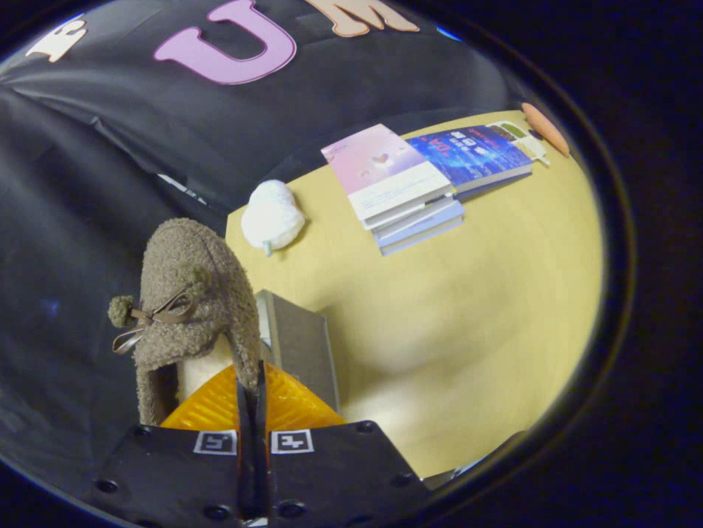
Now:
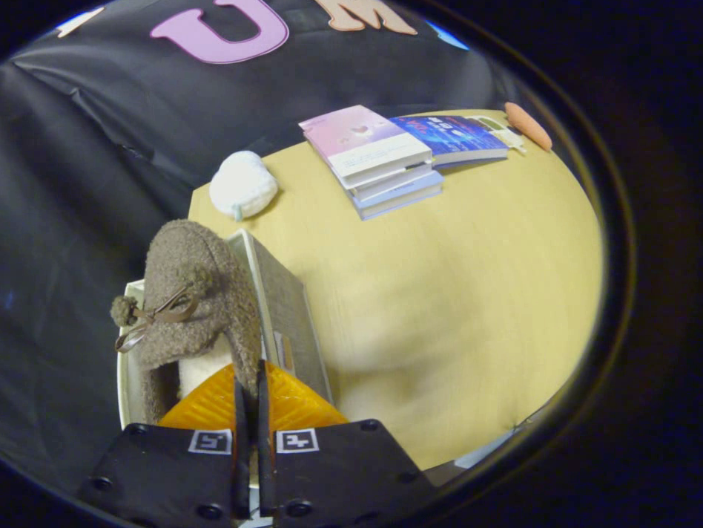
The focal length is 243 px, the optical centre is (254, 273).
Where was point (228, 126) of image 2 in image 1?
[253, 149]
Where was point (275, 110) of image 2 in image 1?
[297, 129]
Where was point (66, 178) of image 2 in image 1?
[104, 213]
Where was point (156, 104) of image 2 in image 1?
[180, 131]
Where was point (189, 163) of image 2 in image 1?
[222, 187]
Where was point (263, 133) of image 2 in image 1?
[289, 152]
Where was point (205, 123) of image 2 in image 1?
[231, 148]
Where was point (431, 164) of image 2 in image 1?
[452, 195]
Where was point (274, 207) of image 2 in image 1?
[302, 238]
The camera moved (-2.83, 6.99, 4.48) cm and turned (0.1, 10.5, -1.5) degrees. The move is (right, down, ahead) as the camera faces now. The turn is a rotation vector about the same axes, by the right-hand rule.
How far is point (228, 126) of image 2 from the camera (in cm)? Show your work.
Match in image 1: (253, 149)
Lens distortion: too large to triangulate
Estimated depth ≈ 59.9 cm
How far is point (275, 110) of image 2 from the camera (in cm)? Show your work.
Match in image 1: (297, 129)
Lens distortion: too large to triangulate
Estimated depth ≈ 55.6 cm
